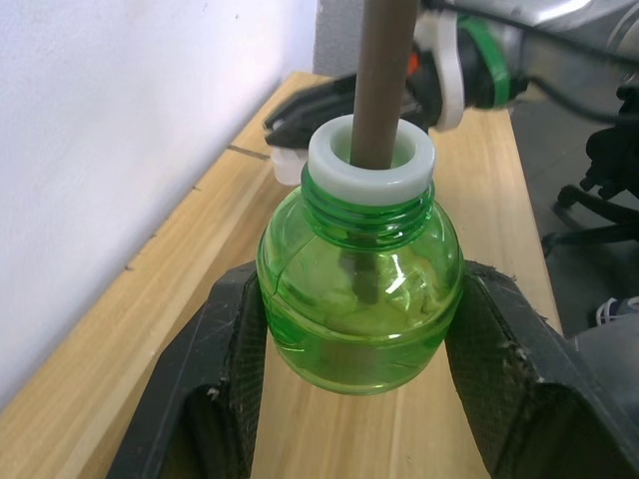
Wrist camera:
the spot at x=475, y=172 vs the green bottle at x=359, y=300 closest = green bottle at x=359, y=300
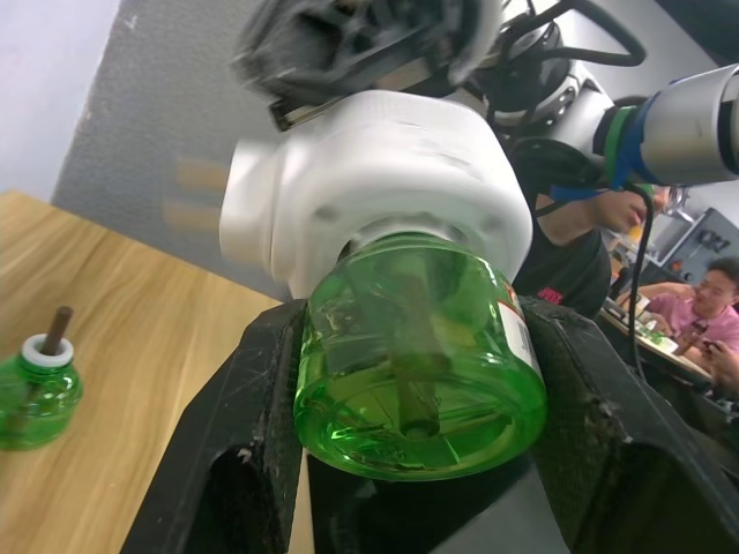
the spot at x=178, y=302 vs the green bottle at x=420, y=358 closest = green bottle at x=420, y=358
